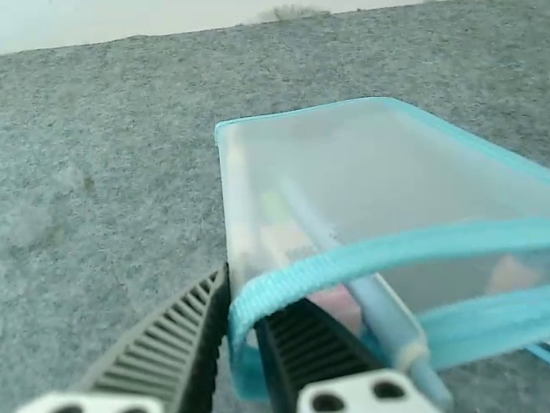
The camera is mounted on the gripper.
Question: how far away is pixel (430, 60) from the camera in this shot
Use millimetres.
Answer: 291

Question: Camera-to-pixel (493, 68) range, in millimetres?
Answer: 279

Question: please estimate depth for pixel (470, 281)
Use millimetres.
Answer: 179

